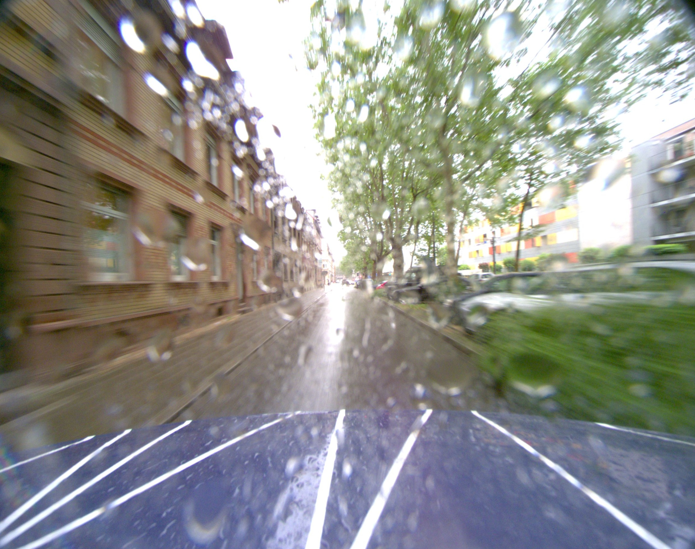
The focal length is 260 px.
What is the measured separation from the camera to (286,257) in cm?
2062

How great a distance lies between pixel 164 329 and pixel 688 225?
35047 millimetres

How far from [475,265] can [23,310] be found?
58.9m

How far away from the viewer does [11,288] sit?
3453 millimetres

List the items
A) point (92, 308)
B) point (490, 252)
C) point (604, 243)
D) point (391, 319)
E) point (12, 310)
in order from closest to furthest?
point (12, 310)
point (92, 308)
point (391, 319)
point (604, 243)
point (490, 252)

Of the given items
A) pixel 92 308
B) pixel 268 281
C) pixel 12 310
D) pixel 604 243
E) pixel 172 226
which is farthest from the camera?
pixel 604 243

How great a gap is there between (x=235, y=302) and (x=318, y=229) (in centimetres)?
4007

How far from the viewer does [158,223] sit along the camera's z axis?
6.31 metres

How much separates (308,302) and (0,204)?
14618 millimetres

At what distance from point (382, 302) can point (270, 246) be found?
7820 millimetres

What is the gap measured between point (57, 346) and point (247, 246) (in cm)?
876

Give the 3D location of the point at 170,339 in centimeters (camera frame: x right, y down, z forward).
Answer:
(-455, 168, 645)

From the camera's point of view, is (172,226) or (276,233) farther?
(276,233)

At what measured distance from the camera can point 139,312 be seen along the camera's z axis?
18.2 ft

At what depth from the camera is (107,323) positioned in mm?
4755

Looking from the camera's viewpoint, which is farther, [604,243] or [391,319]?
[604,243]

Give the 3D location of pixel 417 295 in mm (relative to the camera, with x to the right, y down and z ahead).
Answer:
(3500, 1073, 13109)

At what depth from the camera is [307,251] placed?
32795 mm

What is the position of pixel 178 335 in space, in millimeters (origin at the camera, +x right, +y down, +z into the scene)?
(-4586, 1644, 6833)

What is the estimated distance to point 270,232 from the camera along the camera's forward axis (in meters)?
16.2

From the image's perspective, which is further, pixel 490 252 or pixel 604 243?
pixel 490 252

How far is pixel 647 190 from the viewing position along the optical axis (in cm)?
2229

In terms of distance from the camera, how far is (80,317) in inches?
168
